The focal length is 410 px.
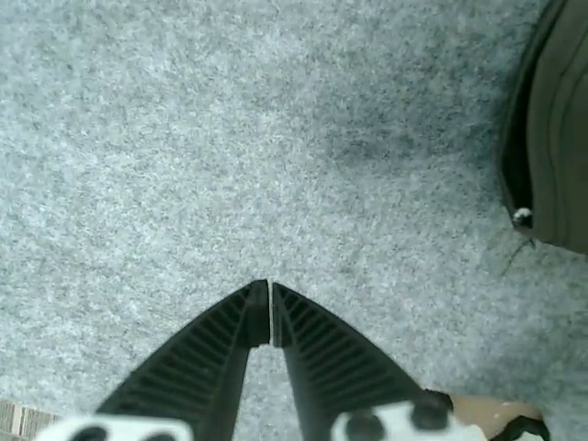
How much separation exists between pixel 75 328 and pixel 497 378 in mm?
216

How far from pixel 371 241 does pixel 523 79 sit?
9.0 centimetres

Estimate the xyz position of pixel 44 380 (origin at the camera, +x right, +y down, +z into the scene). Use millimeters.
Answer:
(-132, 85, 222)

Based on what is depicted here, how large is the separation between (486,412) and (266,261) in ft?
0.48

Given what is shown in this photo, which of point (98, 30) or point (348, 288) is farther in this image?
point (348, 288)

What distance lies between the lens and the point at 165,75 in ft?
0.57

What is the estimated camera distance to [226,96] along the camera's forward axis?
0.17 metres

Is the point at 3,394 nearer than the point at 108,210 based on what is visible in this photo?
No

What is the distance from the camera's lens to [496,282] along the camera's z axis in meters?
0.20

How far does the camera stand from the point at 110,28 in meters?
0.17

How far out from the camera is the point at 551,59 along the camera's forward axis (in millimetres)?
164

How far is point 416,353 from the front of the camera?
0.21m

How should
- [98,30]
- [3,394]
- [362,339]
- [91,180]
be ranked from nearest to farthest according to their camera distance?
[362,339]
[98,30]
[91,180]
[3,394]

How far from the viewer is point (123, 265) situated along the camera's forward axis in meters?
0.20

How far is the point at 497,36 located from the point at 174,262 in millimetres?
170

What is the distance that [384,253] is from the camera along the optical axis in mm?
194

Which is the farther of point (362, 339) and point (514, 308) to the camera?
point (514, 308)

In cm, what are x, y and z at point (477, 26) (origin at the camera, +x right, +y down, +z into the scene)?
(7.2, -7.6, 16.3)

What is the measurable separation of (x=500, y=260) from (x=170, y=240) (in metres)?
0.15

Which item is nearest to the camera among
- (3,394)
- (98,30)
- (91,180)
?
(98,30)

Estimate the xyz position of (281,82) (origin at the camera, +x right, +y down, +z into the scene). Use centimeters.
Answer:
(-0.5, -5.8, 17.2)

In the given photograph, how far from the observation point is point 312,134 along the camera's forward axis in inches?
7.01
